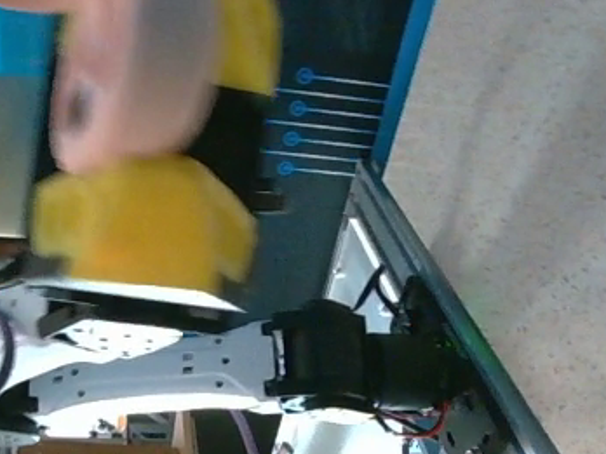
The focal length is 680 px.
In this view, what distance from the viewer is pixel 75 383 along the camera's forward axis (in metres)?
0.488

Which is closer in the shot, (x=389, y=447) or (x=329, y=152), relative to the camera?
(x=389, y=447)

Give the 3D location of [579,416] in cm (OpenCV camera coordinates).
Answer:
(16.5, 11.4, 41.5)

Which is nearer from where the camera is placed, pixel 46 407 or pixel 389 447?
pixel 46 407

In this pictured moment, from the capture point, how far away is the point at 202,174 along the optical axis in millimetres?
138

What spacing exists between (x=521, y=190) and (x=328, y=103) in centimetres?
32.9

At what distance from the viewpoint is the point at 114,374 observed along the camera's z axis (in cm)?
49.0

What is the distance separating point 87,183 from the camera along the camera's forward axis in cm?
13.6

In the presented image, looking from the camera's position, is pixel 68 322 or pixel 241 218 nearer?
pixel 241 218

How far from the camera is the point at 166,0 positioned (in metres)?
0.116

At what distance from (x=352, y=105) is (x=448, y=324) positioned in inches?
12.35

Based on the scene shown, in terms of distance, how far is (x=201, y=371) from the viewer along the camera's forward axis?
0.485m

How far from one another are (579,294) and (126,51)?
37.7 cm

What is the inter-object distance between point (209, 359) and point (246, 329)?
0.037 metres

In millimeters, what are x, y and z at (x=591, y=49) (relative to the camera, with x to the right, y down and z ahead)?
(176, -108, 445)

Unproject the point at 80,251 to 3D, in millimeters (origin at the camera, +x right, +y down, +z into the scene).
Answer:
(-47, 5, 141)

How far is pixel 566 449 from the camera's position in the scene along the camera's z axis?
42.1cm

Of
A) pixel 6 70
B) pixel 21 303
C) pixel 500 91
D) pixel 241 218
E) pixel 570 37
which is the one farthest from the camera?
pixel 6 70

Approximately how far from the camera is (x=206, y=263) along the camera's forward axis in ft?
0.487

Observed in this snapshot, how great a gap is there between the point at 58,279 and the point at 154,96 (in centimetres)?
5.5

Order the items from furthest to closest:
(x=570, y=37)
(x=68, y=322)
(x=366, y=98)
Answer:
(x=366, y=98)
(x=570, y=37)
(x=68, y=322)

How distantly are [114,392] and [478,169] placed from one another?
1.086 ft

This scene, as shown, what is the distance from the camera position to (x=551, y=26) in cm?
48.8
